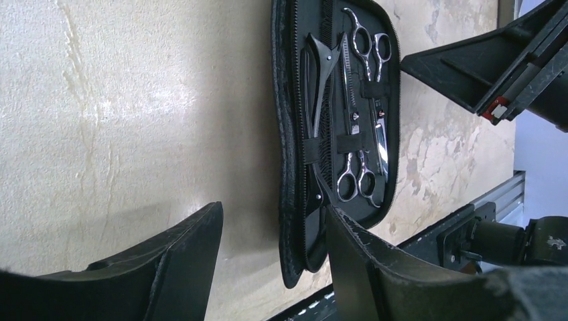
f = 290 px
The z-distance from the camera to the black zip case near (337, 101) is 24.5 centimeters.
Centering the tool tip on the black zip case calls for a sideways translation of 5.0 centimeters to the right.
